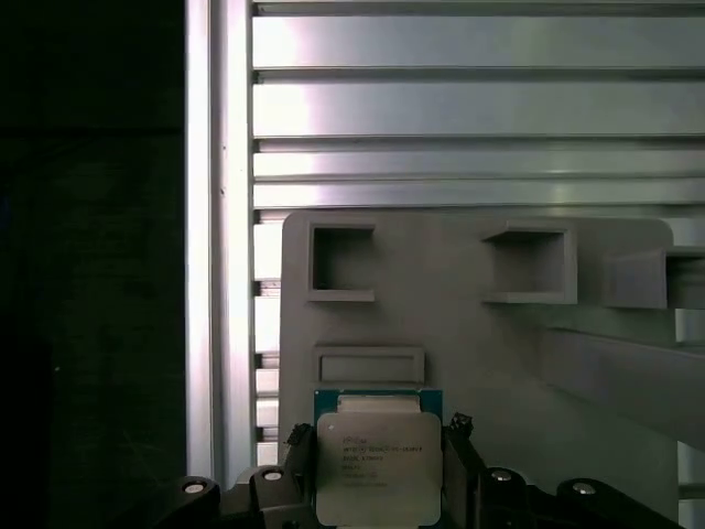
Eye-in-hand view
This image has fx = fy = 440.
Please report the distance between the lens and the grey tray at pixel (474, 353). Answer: Somewhere near 236 millimeters.
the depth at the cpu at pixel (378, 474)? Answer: The cpu at pixel (378, 474) sits about 147 millimeters away.
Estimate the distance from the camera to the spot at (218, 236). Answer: 244 millimeters.
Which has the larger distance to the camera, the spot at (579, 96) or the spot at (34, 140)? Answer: I think the spot at (34, 140).
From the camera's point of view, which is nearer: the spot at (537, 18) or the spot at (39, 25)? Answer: The closer one is the spot at (537, 18).
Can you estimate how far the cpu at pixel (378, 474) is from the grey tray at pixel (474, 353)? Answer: That's roughly 109 millimeters.
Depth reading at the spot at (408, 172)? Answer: It's about 247 millimeters away.
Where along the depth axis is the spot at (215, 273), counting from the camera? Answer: 242 millimeters.
